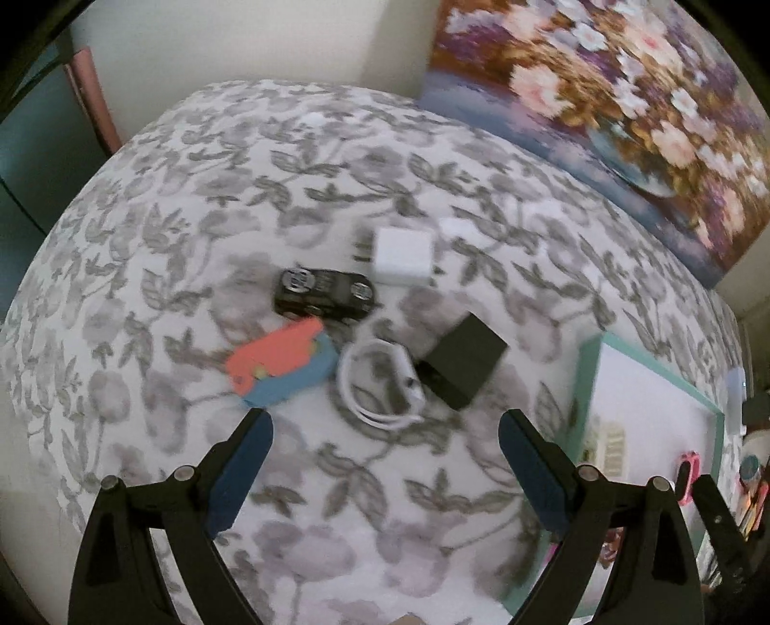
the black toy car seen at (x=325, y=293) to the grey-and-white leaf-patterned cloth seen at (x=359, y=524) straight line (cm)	15.2
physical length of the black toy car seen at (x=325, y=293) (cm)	6.9
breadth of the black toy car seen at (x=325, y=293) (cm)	3.3
